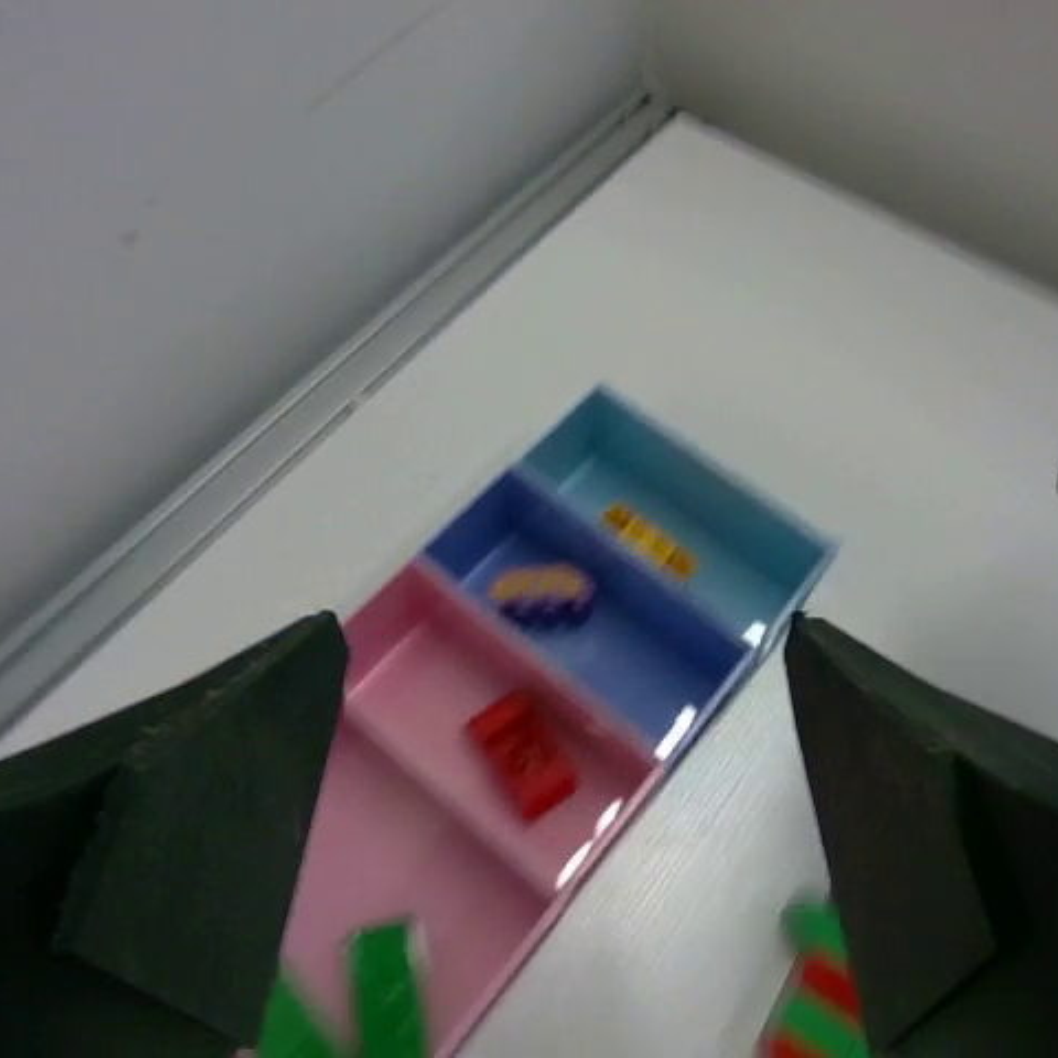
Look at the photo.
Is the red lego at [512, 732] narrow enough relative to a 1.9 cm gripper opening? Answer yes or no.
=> no
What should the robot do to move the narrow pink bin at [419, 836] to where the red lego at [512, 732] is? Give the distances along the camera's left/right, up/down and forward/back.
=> 4.6 cm right, then 5.1 cm up, then 1.1 cm forward
